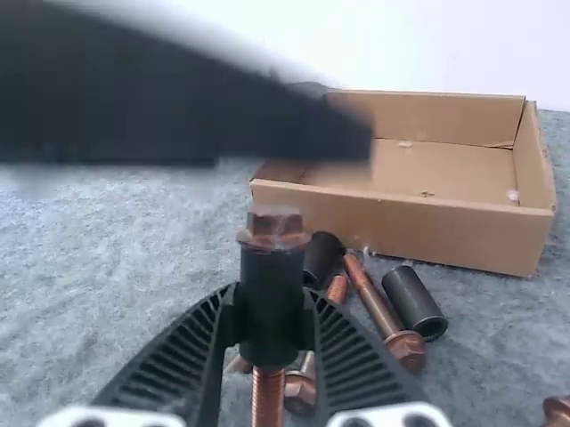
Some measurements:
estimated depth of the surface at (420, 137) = 333mm
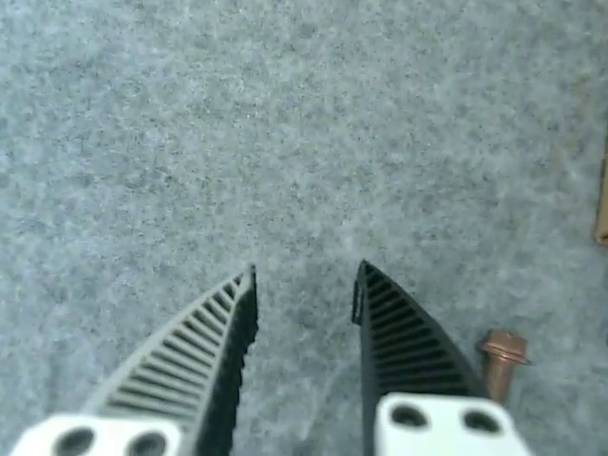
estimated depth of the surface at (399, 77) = 199mm
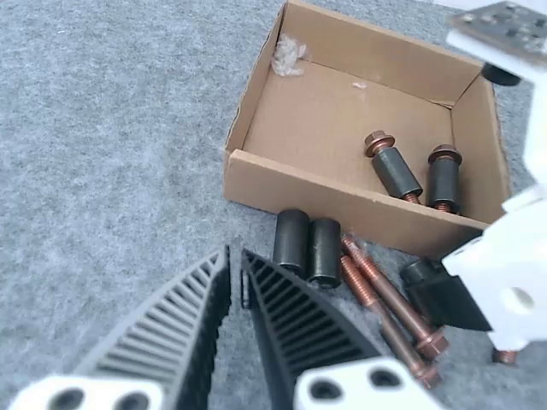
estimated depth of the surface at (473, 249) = 153mm
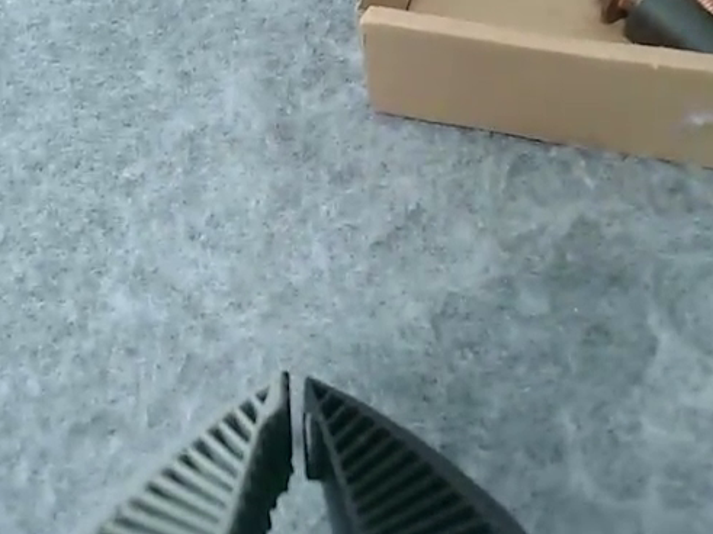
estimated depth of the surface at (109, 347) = 185mm
